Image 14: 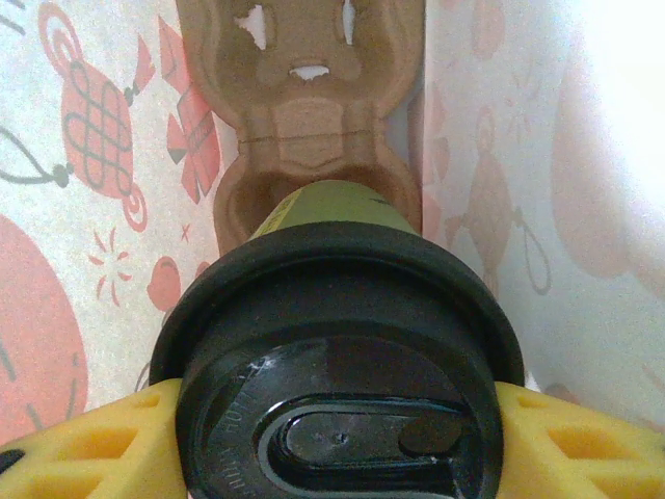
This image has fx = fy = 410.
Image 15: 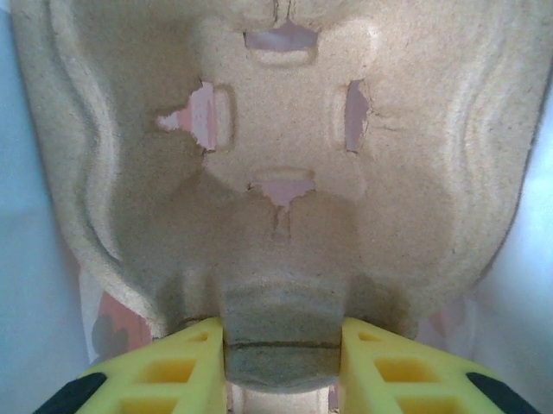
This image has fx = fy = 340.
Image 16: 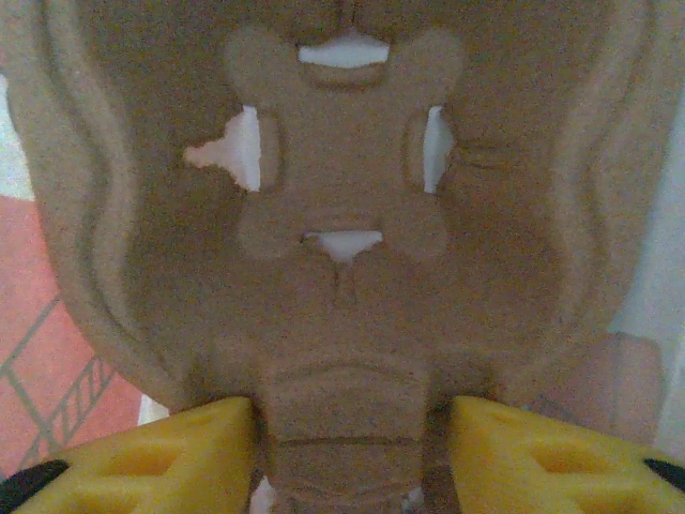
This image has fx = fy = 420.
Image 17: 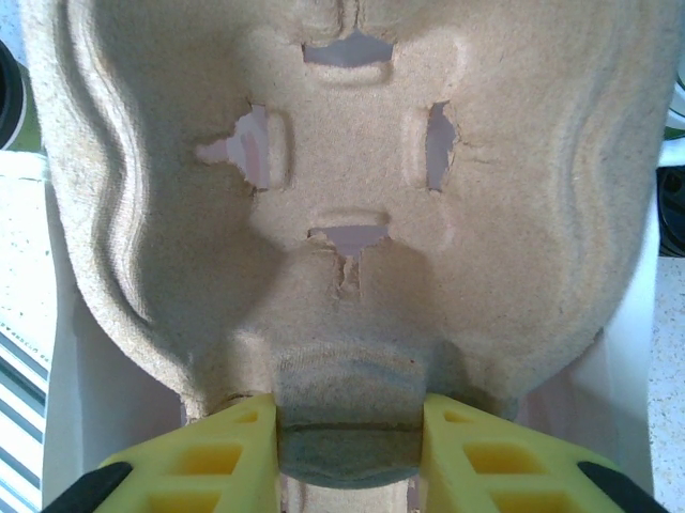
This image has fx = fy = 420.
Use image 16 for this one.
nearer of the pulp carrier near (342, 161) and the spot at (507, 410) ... The spot at (507, 410)
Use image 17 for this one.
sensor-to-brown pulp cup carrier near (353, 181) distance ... 11.4 cm
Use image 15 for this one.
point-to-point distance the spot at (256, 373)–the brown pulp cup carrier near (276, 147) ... 6.7 cm
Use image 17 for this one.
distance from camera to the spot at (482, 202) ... 9.8 cm
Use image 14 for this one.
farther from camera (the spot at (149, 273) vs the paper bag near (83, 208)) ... The spot at (149, 273)
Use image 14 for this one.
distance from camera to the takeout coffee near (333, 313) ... 6.9 cm
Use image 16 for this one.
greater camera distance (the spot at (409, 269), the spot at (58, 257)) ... The spot at (409, 269)
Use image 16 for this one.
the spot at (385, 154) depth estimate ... 11.0 cm
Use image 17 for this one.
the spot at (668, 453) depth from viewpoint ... 34.2 cm
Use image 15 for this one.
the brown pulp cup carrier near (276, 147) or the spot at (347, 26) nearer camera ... The spot at (347, 26)
